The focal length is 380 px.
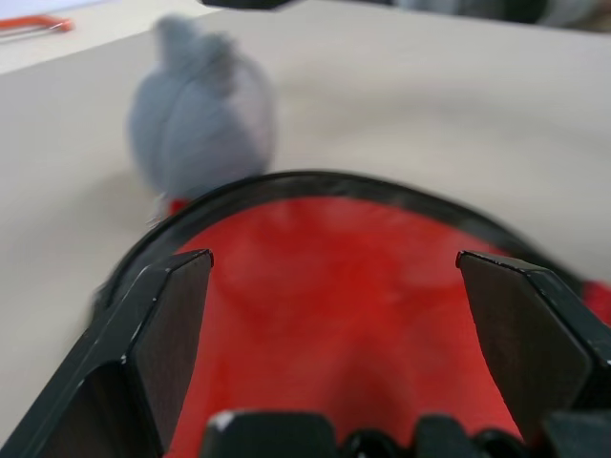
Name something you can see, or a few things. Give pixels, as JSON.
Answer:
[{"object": "red fabric", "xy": [344, 285]}]

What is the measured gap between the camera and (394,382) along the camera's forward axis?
0.402 ft

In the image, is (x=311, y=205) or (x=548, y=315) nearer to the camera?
(x=548, y=315)

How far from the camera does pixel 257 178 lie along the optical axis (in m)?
0.215

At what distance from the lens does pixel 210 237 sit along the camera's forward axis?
18.5cm

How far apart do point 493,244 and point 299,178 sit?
108 mm

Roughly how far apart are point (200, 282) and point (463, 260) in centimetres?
7.1

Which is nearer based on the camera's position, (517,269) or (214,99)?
(517,269)

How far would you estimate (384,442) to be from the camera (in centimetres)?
5.8

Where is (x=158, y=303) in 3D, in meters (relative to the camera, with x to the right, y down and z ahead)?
(-0.026, 0.013, 0.068)

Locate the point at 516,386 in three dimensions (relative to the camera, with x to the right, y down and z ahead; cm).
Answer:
(4.3, 3.2, 7.6)

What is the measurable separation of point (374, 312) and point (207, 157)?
0.392ft

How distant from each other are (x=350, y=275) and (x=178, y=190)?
0.358 feet

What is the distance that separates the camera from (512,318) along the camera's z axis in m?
0.079

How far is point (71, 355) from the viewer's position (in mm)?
60

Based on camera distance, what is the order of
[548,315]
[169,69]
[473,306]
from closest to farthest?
[548,315]
[473,306]
[169,69]

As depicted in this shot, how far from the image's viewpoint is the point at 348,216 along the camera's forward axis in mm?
202

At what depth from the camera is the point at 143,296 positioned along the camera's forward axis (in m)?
0.069
